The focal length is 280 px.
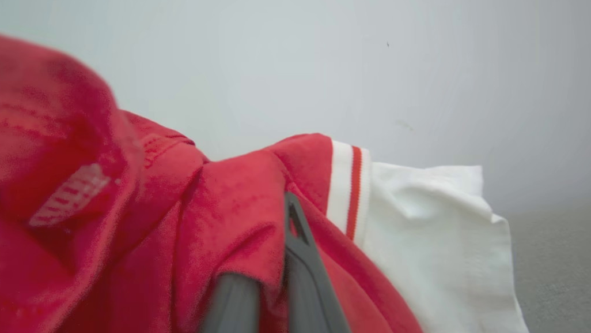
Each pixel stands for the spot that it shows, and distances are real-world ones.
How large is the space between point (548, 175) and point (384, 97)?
37.4 centimetres

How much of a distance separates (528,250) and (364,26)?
0.443 metres

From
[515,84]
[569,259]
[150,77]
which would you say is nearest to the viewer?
[569,259]

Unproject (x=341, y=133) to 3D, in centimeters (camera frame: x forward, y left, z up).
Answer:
(62.2, -9.9, 7.2)

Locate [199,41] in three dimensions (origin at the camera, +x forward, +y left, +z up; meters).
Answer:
(0.597, 0.207, 0.267)

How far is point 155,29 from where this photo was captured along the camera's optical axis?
1.973 ft

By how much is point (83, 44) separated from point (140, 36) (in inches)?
6.28

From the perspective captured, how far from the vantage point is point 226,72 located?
0.612 metres

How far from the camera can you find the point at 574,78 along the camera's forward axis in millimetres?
524

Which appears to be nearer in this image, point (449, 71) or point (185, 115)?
point (449, 71)

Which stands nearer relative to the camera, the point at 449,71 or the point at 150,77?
the point at 449,71

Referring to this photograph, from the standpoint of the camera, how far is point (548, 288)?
0.274m

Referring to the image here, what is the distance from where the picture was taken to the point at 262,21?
1.862 feet

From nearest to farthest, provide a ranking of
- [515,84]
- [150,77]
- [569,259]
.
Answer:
1. [569,259]
2. [515,84]
3. [150,77]

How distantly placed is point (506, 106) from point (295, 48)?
424mm

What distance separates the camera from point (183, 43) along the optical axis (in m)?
0.603

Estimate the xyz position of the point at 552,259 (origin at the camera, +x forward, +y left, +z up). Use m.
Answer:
(0.301, -0.275, -0.100)

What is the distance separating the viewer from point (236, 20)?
1.881 ft

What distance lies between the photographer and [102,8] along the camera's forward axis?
1.966 feet

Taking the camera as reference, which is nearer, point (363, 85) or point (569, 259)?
point (569, 259)

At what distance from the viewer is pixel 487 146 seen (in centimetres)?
58.9

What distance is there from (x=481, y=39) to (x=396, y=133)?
0.216 m

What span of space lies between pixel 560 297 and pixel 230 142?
604mm
